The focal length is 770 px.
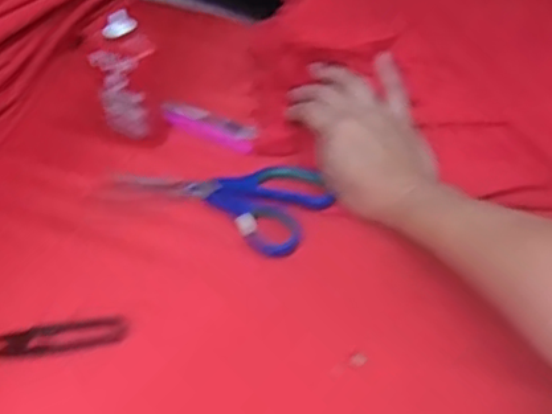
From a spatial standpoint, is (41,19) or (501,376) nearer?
(501,376)

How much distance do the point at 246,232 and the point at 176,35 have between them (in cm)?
28.4

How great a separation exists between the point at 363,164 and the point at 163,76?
0.284 m

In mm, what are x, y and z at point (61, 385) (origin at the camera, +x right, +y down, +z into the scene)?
(-141, 118, 501)

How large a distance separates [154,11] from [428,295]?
426 mm

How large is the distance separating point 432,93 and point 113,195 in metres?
0.268

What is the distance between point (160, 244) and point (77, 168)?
126 mm

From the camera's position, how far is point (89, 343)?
1.722 feet

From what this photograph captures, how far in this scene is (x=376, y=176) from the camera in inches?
21.79

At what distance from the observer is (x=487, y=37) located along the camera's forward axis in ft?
2.135

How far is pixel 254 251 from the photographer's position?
0.571m

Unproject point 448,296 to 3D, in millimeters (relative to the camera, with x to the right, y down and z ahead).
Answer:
(117, 61, 540)

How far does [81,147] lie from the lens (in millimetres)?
671

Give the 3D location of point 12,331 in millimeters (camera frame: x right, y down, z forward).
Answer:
(-186, 88, 533)

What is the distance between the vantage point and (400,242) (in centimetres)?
56.9

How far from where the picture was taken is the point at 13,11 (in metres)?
0.586

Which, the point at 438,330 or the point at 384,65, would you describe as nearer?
the point at 438,330

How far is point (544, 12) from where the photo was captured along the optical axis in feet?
2.249

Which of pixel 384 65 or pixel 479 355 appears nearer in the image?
pixel 479 355

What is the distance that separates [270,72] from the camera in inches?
26.75
